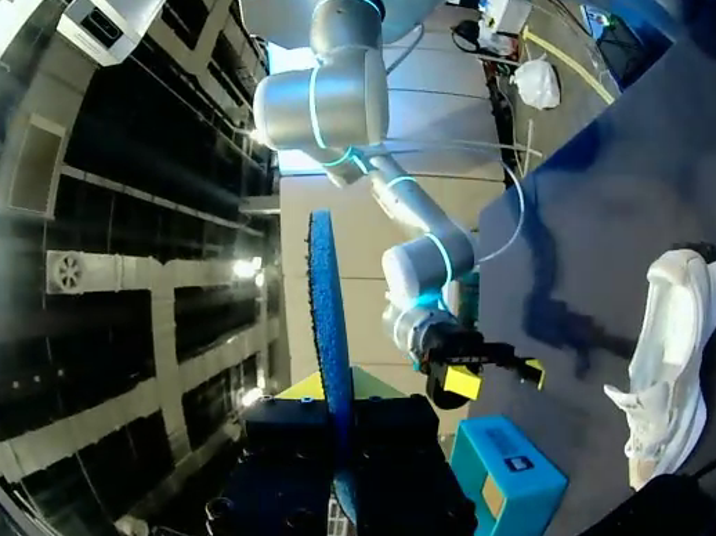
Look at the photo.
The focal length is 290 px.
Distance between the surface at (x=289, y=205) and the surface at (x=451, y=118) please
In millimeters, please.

1536 millimeters.

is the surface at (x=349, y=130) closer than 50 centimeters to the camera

Yes.

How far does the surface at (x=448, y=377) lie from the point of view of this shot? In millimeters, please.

270 millimeters.

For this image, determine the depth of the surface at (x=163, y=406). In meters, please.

3.635 meters.

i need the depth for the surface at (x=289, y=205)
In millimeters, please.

2188 millimeters.

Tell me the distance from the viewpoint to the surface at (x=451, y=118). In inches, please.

84.4 inches.

